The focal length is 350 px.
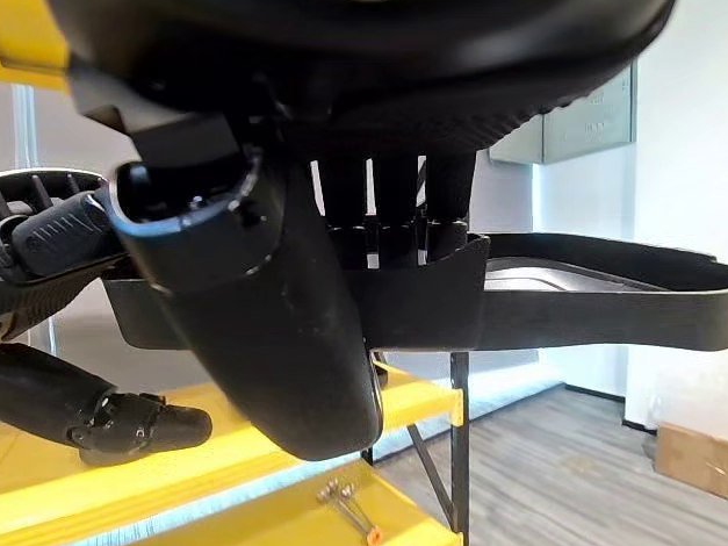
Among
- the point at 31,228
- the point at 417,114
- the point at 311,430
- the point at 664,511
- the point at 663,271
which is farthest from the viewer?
the point at 664,511

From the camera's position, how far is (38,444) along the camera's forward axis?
21.79 inches

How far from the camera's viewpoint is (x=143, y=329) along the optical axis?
0.354 feet

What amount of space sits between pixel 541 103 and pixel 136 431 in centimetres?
22.2

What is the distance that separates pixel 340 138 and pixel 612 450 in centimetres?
210.5

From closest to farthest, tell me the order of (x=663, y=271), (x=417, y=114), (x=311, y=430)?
(x=417, y=114), (x=311, y=430), (x=663, y=271)

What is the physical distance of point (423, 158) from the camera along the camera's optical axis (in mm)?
122

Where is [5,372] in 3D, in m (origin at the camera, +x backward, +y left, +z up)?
(-0.154, 0.164, -0.045)

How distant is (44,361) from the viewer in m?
0.167

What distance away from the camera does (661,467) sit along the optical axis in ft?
4.526

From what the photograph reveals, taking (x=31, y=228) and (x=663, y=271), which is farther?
(x=663, y=271)

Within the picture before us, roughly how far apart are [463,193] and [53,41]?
67.6 centimetres

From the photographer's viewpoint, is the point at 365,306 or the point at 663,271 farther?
the point at 663,271

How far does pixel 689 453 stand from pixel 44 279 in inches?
74.73

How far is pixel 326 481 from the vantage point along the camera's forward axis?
1068 millimetres

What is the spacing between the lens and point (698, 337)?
0.109 m

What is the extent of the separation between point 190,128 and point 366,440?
7.7 centimetres

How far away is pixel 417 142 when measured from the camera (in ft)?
0.219

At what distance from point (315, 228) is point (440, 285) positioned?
0.131ft

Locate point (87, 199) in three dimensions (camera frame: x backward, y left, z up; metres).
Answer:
(-0.129, 0.102, 0.027)

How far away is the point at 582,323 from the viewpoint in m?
0.102

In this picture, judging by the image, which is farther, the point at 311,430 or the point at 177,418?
the point at 177,418

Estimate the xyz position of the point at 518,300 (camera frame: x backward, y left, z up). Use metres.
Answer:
(-0.099, -0.044, -0.008)
